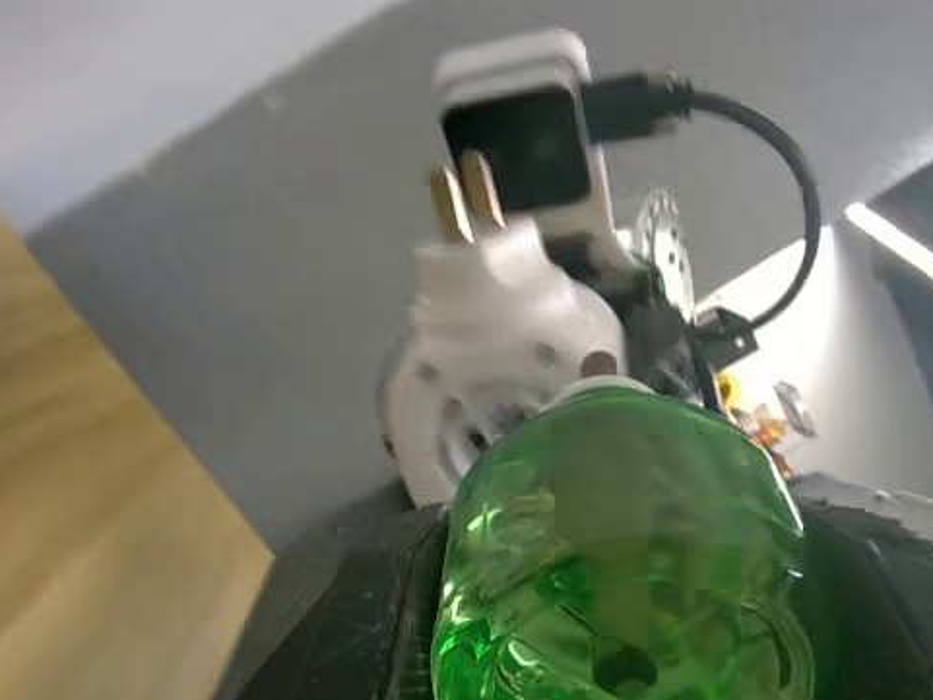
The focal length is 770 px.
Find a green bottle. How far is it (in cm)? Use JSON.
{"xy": [625, 658], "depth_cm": 8.4}
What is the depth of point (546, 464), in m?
0.090
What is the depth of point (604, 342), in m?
0.173
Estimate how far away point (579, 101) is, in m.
0.217
